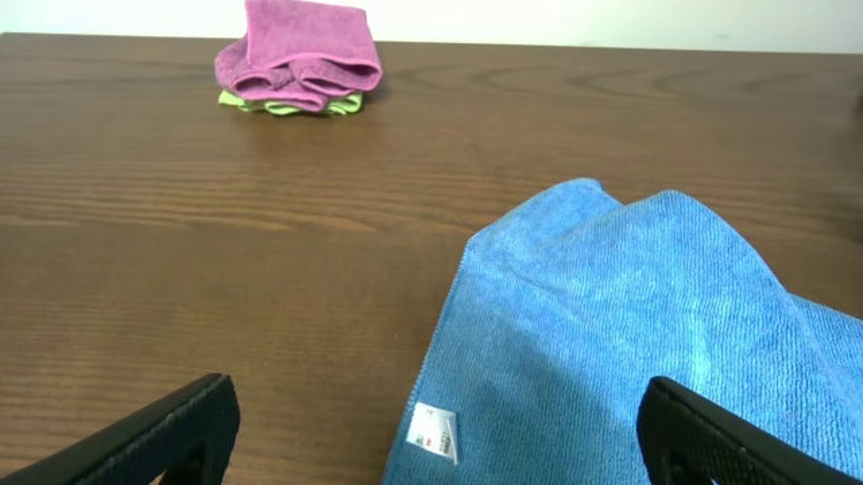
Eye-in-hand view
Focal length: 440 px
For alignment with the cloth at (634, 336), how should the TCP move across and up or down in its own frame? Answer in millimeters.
114 mm to the right, then 84 mm down

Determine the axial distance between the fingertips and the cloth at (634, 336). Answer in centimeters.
12.8 cm

